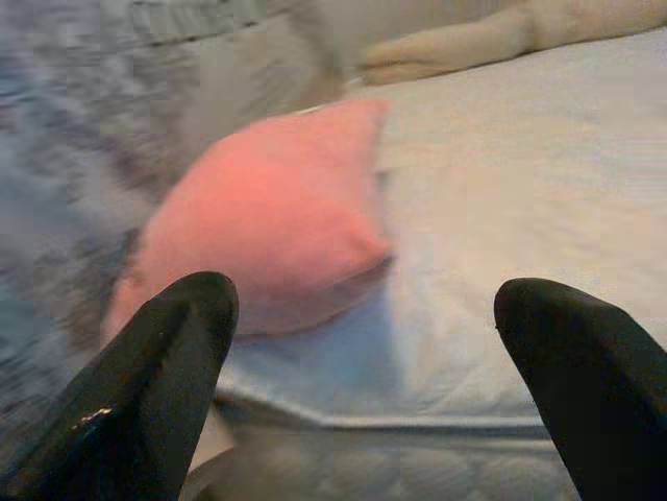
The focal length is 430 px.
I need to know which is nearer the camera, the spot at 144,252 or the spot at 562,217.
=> the spot at 144,252
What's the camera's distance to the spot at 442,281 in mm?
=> 427 millimetres
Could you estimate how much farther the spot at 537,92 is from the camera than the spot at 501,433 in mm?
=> 495 millimetres
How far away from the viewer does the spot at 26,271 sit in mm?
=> 328 millimetres
